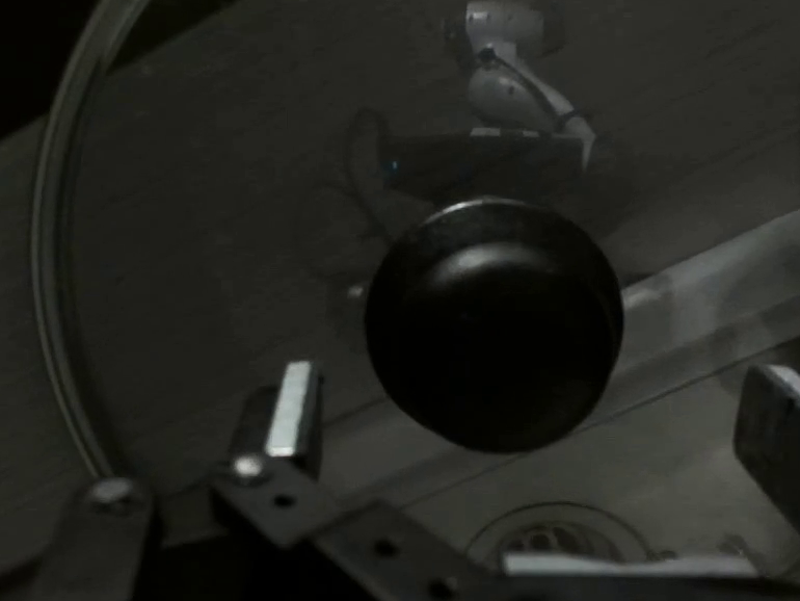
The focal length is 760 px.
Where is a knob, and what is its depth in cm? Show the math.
Location: (491, 335)
Edges: (438, 434), (551, 209)
Size in the image = √((551 - 438)² + (434 - 209)²) = 252 px
Real size ≈ 5.2 cm
Depth = focal length · real size / size in the image = 760 · 5.2 / 252 = 15.7 cm
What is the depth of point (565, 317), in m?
0.147
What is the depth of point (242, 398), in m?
0.240
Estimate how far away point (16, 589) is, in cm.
26.8
